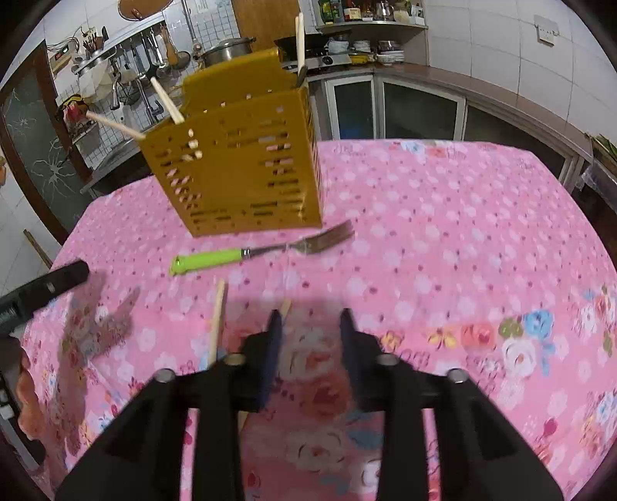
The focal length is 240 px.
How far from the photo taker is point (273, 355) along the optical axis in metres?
0.094

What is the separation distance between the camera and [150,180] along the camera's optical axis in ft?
1.272

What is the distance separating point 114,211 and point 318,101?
3.410ft

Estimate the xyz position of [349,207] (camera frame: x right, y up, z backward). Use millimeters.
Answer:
(41, 47, -238)

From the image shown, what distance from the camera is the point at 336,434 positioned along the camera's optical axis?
0.113m

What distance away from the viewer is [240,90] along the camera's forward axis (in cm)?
18.9

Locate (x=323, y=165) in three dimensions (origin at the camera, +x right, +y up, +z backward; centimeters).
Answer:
(1.9, 11.4, -29.5)

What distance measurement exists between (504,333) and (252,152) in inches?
9.54

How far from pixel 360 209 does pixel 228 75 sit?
7.61 inches

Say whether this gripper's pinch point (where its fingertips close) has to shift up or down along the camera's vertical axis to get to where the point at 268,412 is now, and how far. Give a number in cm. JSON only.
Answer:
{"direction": "down", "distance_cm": 6.7}

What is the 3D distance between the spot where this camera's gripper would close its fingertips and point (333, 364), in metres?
0.042

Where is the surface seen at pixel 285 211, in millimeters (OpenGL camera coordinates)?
(-22, 39, -217)

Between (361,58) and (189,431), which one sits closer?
(189,431)

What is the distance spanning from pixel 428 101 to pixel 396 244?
1012mm

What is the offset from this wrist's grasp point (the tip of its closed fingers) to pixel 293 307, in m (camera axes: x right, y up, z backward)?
(-0.013, -0.004, -0.046)

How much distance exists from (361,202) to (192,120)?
0.179m

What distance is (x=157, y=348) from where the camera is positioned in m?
0.164

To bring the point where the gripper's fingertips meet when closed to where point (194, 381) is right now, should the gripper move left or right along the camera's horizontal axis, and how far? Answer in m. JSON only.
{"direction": "left", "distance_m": 0.043}

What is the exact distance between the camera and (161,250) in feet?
0.790

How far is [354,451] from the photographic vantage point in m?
0.104

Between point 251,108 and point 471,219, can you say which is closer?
point 251,108

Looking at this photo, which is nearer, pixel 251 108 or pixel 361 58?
pixel 251 108

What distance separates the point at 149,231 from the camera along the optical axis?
0.273 meters

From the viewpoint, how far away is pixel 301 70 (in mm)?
166

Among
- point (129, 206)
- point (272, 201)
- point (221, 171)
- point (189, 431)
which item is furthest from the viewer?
point (129, 206)

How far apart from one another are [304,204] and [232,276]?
9.0cm

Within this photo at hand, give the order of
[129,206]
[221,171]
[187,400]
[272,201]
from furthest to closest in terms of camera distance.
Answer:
[129,206]
[272,201]
[221,171]
[187,400]
